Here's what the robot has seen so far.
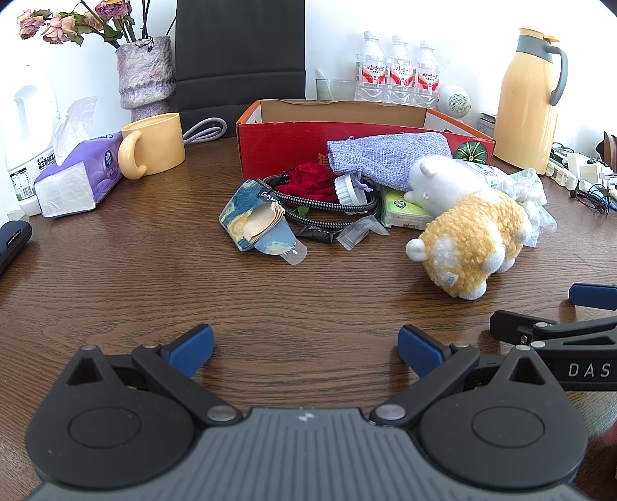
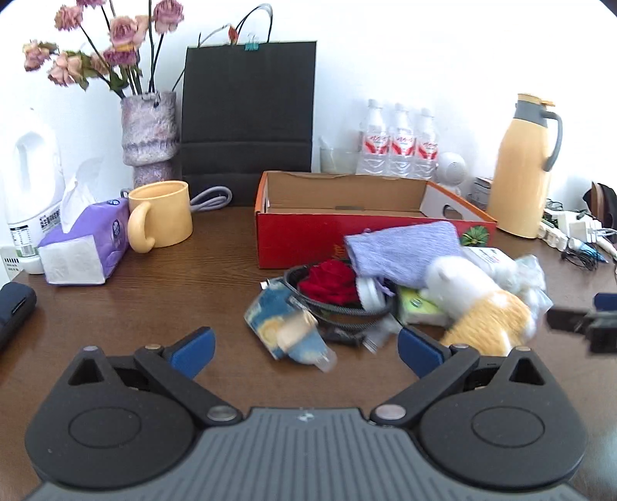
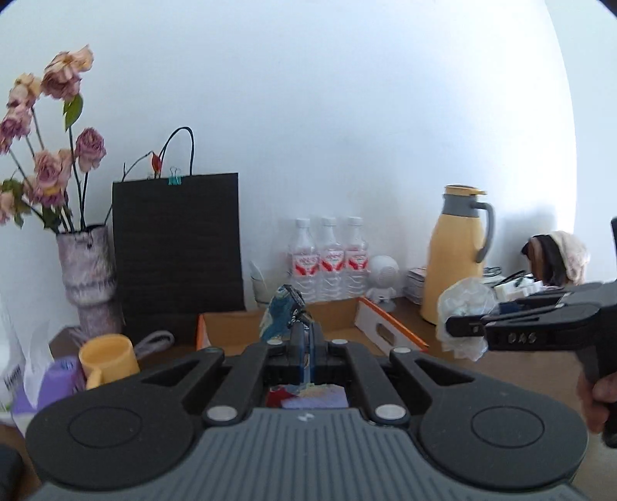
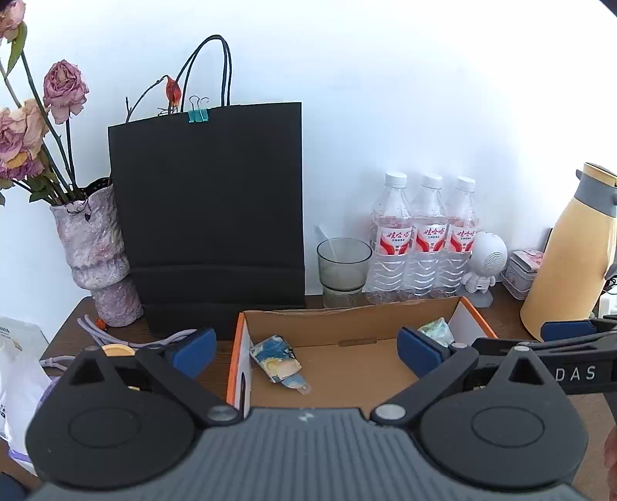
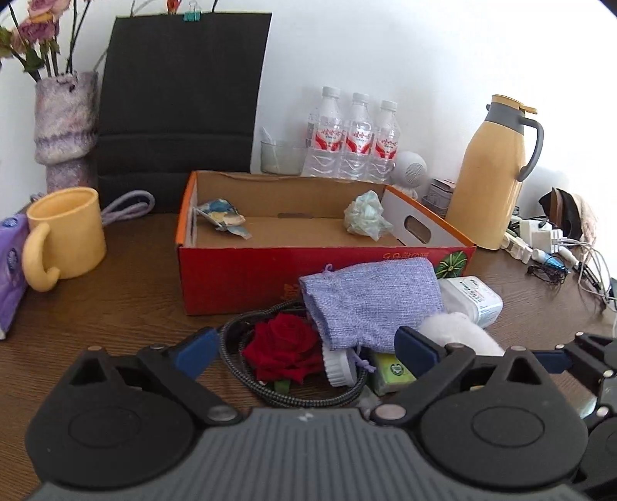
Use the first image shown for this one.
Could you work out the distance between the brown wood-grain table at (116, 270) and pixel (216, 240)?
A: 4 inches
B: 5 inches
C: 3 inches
A: 4 inches
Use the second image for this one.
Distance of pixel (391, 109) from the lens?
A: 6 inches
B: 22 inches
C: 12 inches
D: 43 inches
B: 22 inches
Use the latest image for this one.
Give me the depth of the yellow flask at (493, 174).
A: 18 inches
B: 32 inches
A: 18 inches
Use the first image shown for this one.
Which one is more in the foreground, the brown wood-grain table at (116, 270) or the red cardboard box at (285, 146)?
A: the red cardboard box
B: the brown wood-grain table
B: the brown wood-grain table
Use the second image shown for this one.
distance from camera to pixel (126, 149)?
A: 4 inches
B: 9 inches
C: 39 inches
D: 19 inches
D: 19 inches
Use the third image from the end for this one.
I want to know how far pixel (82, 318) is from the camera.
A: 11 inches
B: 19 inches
B: 19 inches
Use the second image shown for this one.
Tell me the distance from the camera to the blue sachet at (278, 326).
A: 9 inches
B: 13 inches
A: 9 inches
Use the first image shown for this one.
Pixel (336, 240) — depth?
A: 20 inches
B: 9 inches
B: 9 inches
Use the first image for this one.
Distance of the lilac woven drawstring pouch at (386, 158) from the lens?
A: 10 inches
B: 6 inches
A: 10 inches
